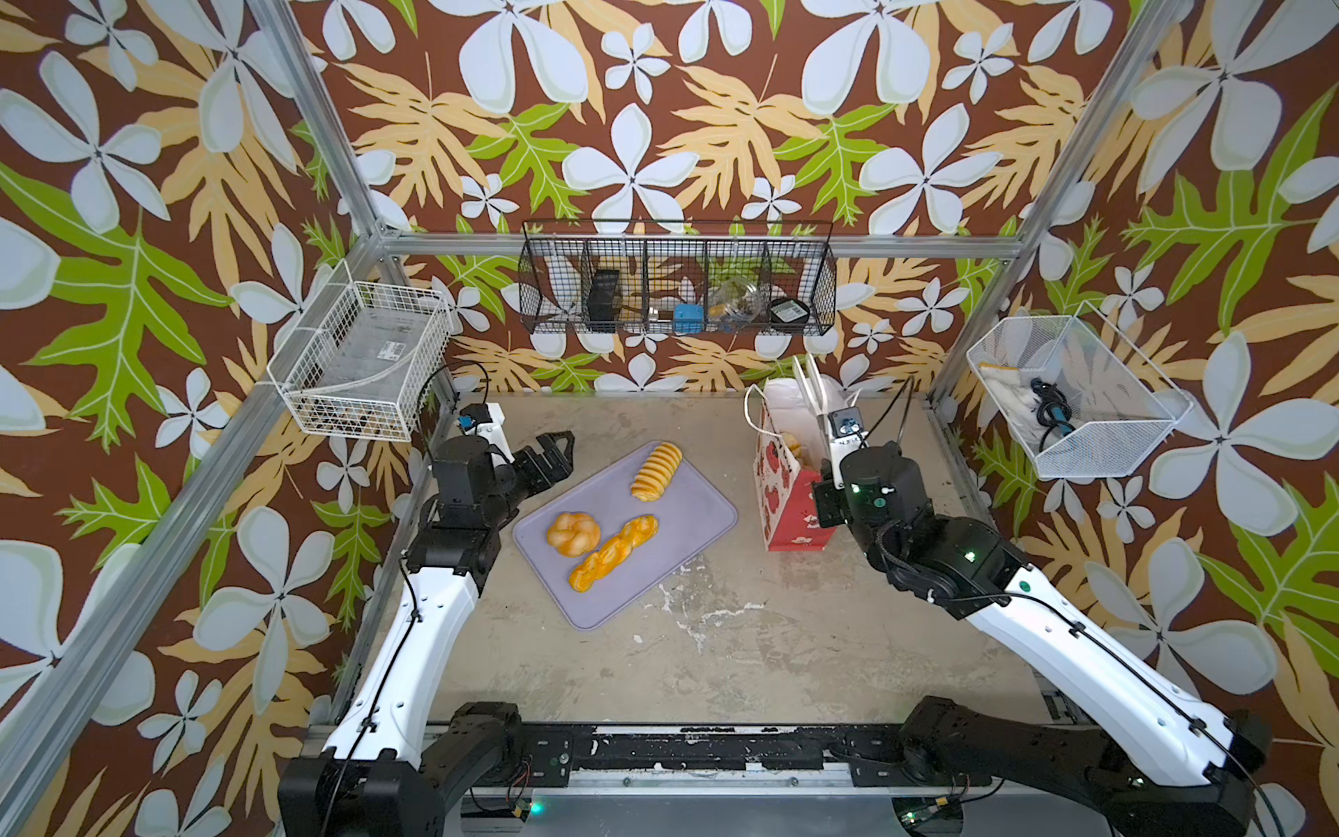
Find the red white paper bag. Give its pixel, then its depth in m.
(788, 455), 0.795 m
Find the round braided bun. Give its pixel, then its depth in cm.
(571, 535), 95.9 cm
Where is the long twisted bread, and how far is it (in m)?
(637, 530), 0.976 m
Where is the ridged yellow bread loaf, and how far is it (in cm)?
(651, 478), 103.2 cm
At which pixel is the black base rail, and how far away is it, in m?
(500, 752), 0.642 m
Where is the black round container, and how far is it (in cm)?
(788, 312), 97.6 cm
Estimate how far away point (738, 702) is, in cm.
80.8
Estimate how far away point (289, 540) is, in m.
0.736
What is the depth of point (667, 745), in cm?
76.7
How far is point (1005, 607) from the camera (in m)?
0.437
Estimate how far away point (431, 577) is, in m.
0.518
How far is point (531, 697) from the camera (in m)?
0.811
